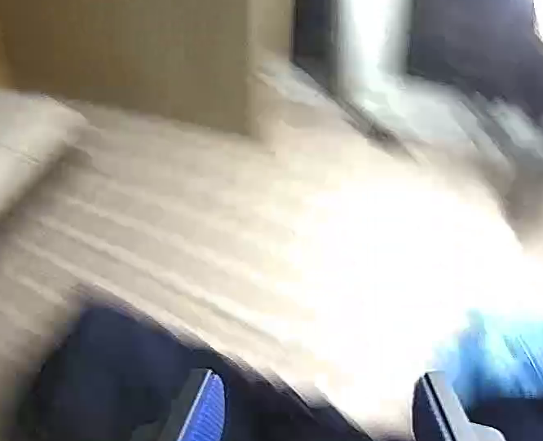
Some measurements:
the spot at pixel (514, 235) depth value (centimeters):
53
the spot at pixel (196, 204) depth (from camera) (centimeters):
58
the spot at pixel (310, 158) depth value (centimeters):
63
measured depth of the spot at pixel (396, 37) (centimeters):
61
the spot at pixel (103, 174) z-depth (centimeters):
63
the spot at pixel (308, 165) camera range (centimeters):
62
